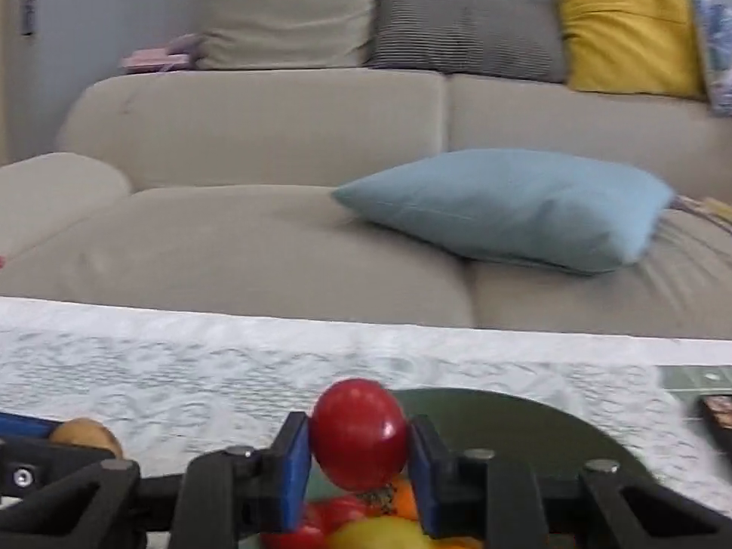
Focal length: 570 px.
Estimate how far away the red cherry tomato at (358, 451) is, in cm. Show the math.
Physical size ~ 2.9 cm
Opposite edges: (358, 379), (358, 491)
Size in pixels = 491 - 379 = 112 px
Distance = focal length * physical size / size in pixels = 570 * 2.9 / 112 = 14.8 cm
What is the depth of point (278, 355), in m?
0.521
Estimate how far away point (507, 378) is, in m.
0.487
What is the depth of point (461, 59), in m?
1.242
